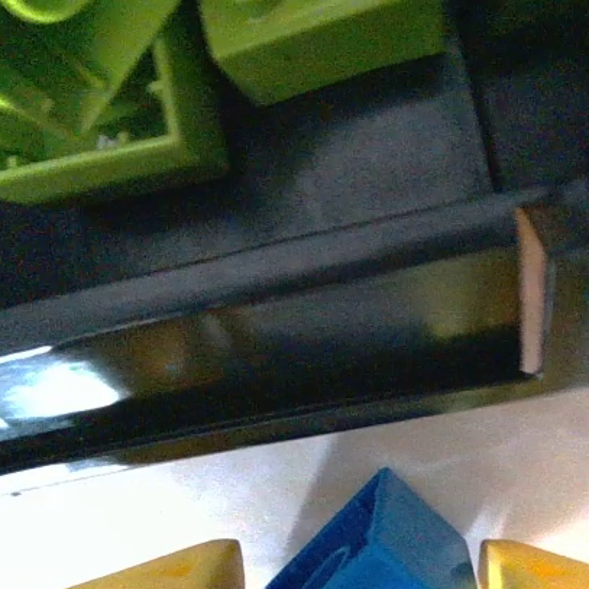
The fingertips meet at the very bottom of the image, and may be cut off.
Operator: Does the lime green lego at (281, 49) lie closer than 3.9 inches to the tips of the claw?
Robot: yes
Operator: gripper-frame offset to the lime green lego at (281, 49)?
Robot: left by 0.4 inches; up by 3.0 inches; forward by 0.7 inches
